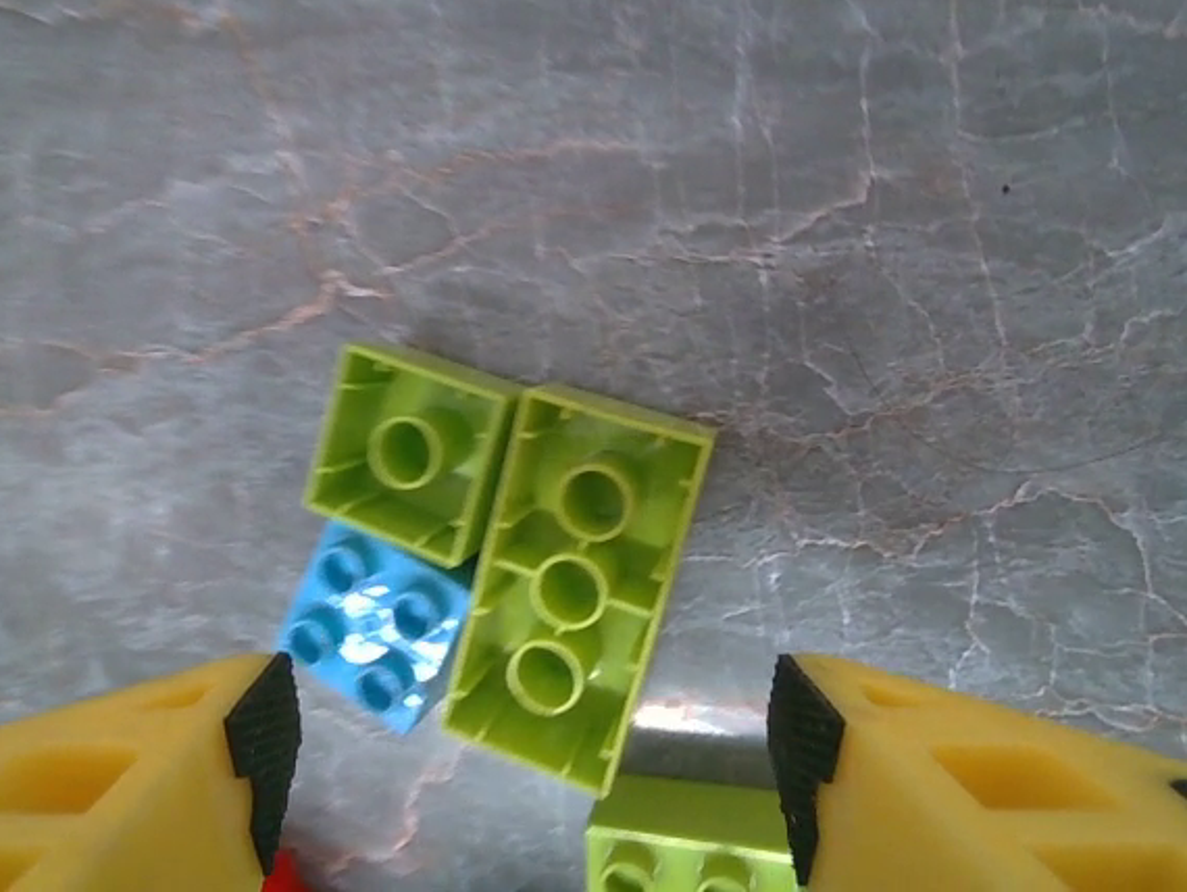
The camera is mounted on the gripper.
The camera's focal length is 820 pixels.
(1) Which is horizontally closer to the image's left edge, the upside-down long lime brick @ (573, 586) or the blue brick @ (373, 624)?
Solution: the blue brick
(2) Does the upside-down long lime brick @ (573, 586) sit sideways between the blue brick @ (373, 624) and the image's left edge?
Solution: no
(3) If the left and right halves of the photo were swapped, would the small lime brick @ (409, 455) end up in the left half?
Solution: no
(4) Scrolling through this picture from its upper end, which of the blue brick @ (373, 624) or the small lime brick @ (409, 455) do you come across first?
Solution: the small lime brick
